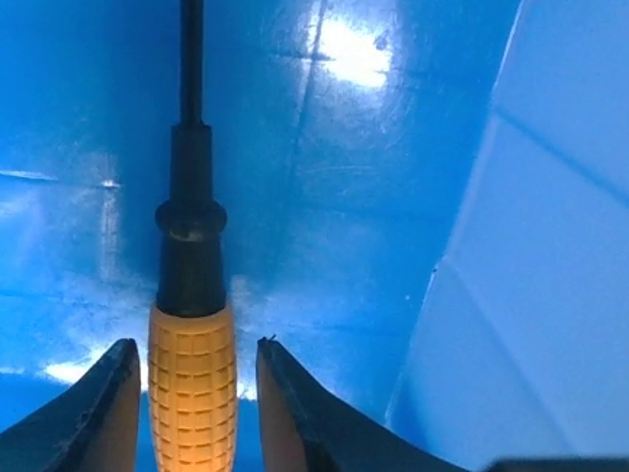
### Between the spot at <159, 70> and the bin floor @ <25, 260>, what's the distance? I need it in centimeters.
6.1

### Could you tell me how far apart the spot at <161, 373> and the spot at <98, 201> really are? I need it in centimeters.
4.6

### Where in the image do you see a screwdriver, and how far from the camera (in centimeters)?
<192, 413>, 15.2 centimeters

